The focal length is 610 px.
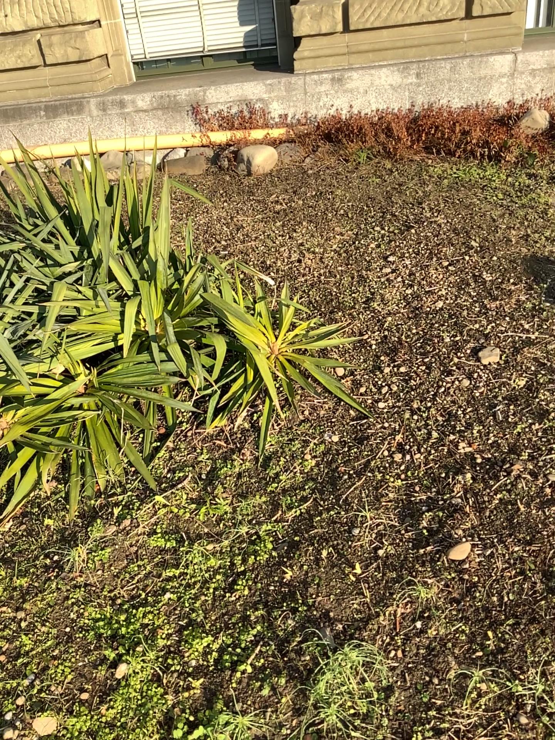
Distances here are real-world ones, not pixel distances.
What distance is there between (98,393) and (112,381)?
70 millimetres

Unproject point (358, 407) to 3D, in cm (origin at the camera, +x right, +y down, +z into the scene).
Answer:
(29, 16, 214)

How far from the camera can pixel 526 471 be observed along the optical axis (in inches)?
69.3

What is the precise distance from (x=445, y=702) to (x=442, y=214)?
2995 millimetres

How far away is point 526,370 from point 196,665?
59.4 inches

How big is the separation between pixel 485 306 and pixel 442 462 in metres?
1.07

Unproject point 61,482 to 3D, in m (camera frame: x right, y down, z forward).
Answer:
(-0.70, 0.39, 1.99)

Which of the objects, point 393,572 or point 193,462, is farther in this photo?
point 193,462

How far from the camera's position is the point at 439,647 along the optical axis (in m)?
1.39

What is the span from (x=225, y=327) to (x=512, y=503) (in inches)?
45.6

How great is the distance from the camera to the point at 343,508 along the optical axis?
1.76 meters

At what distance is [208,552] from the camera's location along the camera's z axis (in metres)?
1.70

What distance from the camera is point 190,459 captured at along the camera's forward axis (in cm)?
201

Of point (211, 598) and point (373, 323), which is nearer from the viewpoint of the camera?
point (211, 598)

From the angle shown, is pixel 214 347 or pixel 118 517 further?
pixel 214 347

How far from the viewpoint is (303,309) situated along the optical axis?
274cm

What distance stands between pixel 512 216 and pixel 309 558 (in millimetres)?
2777

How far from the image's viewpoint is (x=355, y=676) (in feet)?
4.44

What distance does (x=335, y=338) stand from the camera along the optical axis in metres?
2.35

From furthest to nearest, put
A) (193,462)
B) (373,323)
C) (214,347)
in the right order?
(373,323) → (214,347) → (193,462)

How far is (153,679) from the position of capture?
142cm

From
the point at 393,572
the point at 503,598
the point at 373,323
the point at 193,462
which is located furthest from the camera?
the point at 373,323

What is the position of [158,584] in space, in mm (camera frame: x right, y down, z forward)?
(-314, 594, 1636)
